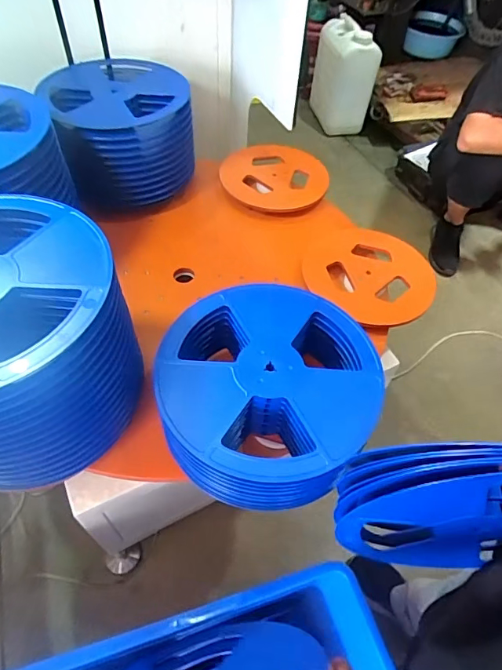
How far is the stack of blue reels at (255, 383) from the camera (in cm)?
68.1
